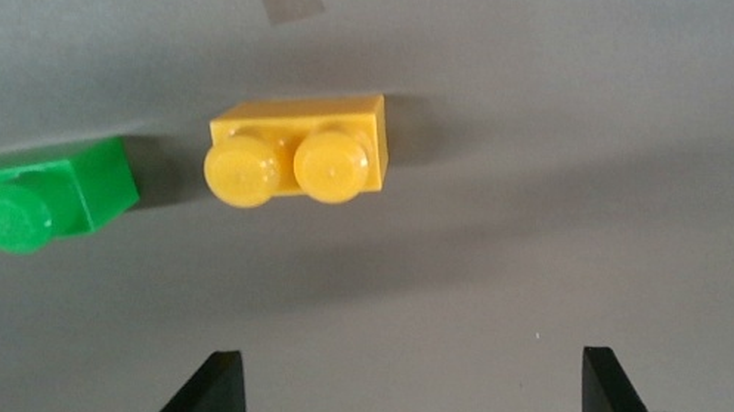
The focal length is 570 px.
How much reach is still needed along the approach axis to get level with the green brick?
=> It's 0.040 m.
Determine the displacement, expressed in the gripper frame, that brings the fingertips to the small yellow two-stud plastic block.
=> 0.036 m left, 0.056 m up and 0.043 m forward from the fingertips.
Please report the left/right offset of the green brick from the gripper.
=> 0.135 m left or so.
Using the camera on the wrist, should the hand be nudged up or down to point right at the green brick?
=> Move the hand up.
